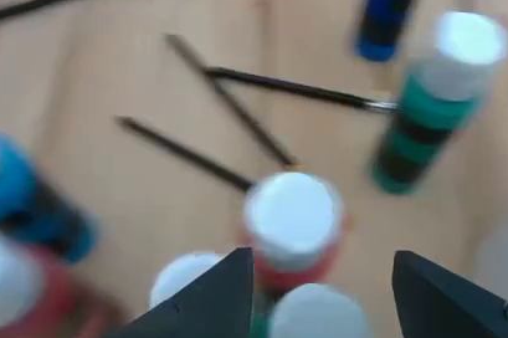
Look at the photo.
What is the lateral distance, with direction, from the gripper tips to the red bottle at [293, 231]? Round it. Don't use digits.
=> one centimetre to the left
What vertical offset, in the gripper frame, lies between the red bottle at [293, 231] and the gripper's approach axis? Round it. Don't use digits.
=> one centimetre up
